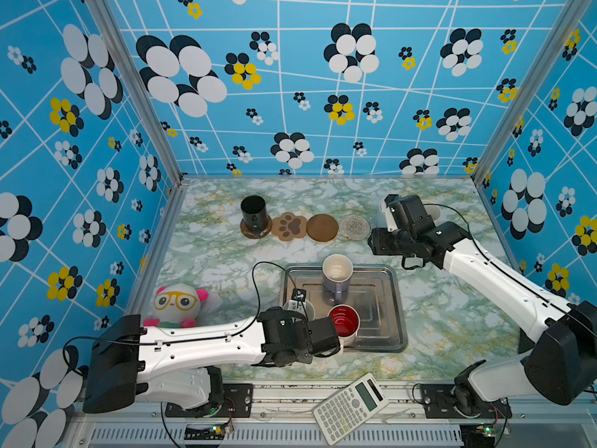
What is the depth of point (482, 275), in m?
0.508
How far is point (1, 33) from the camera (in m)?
0.537
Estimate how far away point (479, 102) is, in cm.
102.0
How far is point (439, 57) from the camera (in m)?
0.915
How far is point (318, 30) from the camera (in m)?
0.865
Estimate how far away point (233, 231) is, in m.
1.077
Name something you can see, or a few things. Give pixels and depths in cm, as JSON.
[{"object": "brown wooden round coaster", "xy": [322, 227], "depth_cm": 107.9}, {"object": "lavender ceramic mug", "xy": [338, 269], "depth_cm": 92.7}, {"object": "white scientific calculator", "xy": [341, 414], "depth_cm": 72.3}]
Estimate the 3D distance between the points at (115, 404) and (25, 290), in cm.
34.9
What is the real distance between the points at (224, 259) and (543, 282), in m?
0.967
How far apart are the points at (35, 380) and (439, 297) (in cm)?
98.9
